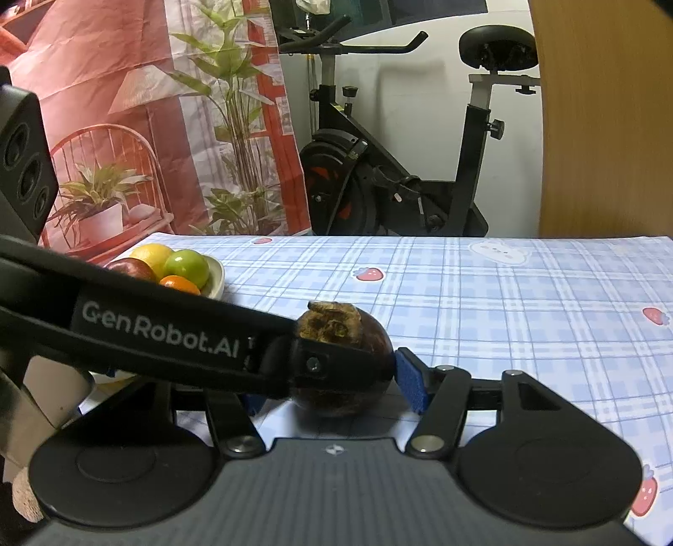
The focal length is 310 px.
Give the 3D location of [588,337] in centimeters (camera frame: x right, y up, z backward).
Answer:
(17.5, -4.0, -16.1)

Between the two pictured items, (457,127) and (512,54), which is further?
(457,127)

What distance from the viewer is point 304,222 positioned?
1.188 meters

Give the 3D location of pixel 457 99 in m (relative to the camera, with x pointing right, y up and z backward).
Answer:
(0.432, 0.627, -0.910)

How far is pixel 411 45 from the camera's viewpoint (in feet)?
2.766

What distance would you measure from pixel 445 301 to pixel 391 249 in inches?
4.26

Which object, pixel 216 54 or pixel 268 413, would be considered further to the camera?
pixel 216 54

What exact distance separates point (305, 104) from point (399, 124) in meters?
0.472

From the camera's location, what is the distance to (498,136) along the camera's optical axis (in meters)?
0.650

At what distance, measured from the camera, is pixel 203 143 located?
83.4 cm

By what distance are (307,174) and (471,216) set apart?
0.666 metres

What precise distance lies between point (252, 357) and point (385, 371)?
0.249 feet

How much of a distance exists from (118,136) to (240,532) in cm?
94.7

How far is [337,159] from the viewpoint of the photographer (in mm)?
1056

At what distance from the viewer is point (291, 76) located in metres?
1.218

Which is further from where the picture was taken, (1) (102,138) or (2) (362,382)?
(1) (102,138)

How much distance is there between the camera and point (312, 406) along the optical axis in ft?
0.420

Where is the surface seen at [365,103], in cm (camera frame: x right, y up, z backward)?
(13.3, 75.0, -119.0)

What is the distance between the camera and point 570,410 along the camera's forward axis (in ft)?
0.179

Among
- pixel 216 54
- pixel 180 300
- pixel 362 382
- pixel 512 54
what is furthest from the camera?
pixel 216 54

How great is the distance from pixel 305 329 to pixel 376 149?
94.6 cm

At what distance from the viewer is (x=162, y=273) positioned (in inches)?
10.90

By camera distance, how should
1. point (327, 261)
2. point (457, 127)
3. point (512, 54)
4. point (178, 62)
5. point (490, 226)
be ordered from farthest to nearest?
point (490, 226) → point (457, 127) → point (178, 62) → point (512, 54) → point (327, 261)
